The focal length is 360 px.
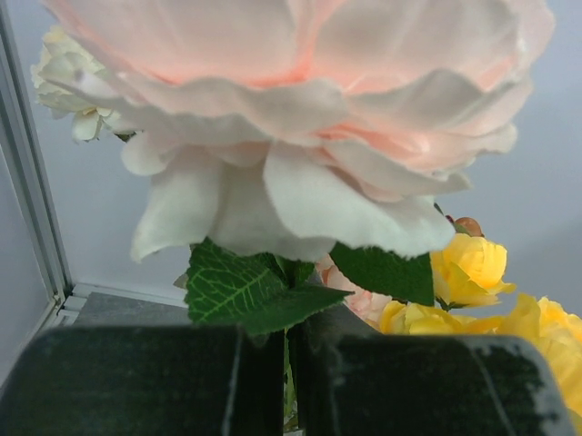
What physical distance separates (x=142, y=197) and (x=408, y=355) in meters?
0.573

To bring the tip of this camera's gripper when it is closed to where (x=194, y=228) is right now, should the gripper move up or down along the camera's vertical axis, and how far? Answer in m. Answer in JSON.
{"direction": "up", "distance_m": 0.017}

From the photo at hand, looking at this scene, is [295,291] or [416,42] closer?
[416,42]

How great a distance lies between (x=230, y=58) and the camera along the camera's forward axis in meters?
0.062

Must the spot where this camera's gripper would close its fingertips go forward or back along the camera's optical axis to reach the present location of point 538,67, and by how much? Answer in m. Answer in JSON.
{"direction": "forward", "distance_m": 0.270}

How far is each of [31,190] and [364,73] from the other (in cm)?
59.1

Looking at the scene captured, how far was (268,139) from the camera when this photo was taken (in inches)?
2.62

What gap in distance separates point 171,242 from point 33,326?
69.8 cm

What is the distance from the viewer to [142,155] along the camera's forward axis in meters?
0.074

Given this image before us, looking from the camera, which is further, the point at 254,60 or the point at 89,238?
the point at 89,238

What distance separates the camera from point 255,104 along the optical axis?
0.063m

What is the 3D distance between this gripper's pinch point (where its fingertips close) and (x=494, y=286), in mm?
97

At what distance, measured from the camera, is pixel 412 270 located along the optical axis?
0.299 feet

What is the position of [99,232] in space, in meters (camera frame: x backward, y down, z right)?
(-0.591, 0.021, -0.328)

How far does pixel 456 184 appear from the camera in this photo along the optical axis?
0.234ft

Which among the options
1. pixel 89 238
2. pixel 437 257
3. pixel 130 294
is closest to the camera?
pixel 437 257

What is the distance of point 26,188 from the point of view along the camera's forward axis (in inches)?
19.64

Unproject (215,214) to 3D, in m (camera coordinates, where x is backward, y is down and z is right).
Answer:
(-0.073, -0.001, -0.016)

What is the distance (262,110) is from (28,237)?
0.635 metres

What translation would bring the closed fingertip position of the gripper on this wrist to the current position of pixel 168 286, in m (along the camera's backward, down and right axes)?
(-0.523, 0.108, -0.239)

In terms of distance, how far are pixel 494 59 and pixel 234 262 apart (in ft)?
0.235

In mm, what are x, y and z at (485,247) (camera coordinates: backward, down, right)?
(-169, 13, 90)

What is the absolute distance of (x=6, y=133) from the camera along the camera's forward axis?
1.443ft

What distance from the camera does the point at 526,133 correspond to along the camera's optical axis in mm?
471

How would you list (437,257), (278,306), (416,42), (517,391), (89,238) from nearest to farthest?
(517,391), (416,42), (278,306), (437,257), (89,238)

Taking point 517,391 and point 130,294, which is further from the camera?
point 130,294
